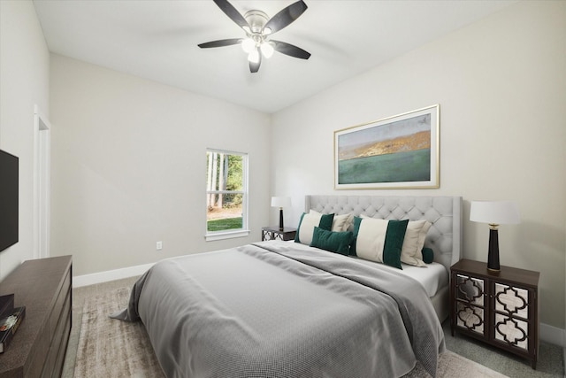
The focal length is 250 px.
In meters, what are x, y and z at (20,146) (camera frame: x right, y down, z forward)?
(-2.10, -0.34, 1.97)

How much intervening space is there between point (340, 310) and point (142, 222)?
3257 mm

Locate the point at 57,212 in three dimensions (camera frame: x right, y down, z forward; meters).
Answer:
(-2.76, 0.28, 3.00)

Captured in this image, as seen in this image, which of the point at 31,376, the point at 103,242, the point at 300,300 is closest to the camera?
the point at 31,376

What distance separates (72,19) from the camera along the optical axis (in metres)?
2.42

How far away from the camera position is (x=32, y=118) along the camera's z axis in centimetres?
228

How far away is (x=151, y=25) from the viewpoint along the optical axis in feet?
8.07

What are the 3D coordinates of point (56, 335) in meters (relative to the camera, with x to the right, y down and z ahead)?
(-1.35, 0.87, 1.46)

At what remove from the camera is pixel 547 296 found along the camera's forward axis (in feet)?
6.66

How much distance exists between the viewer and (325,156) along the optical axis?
3893mm

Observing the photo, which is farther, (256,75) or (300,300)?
(256,75)

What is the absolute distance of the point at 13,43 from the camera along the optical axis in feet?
5.94

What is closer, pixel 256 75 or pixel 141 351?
pixel 141 351

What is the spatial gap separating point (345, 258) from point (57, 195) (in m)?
3.45

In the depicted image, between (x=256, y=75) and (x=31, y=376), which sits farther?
(x=256, y=75)

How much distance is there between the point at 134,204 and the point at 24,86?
1.83m

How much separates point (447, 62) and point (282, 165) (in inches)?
115

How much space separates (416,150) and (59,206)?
4.32 metres

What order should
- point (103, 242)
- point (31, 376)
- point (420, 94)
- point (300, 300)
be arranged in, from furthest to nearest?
point (103, 242)
point (420, 94)
point (300, 300)
point (31, 376)

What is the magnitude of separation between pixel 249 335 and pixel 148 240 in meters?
3.09

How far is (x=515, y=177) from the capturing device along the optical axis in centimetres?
217

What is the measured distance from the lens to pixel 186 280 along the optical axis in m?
1.82

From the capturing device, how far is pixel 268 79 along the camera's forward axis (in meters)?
3.55
